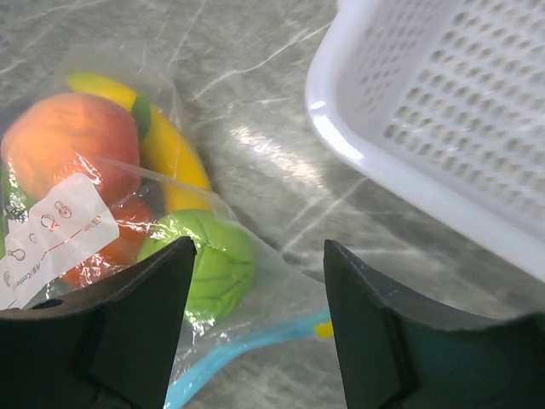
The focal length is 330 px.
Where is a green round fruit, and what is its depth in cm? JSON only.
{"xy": [224, 268], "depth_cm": 18.2}
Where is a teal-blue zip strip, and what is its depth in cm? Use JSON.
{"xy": [298, 328], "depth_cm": 17.7}
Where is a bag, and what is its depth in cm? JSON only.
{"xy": [105, 182], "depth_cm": 16.9}
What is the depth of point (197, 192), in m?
0.216
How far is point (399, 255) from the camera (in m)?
0.245
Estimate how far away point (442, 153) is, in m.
0.238
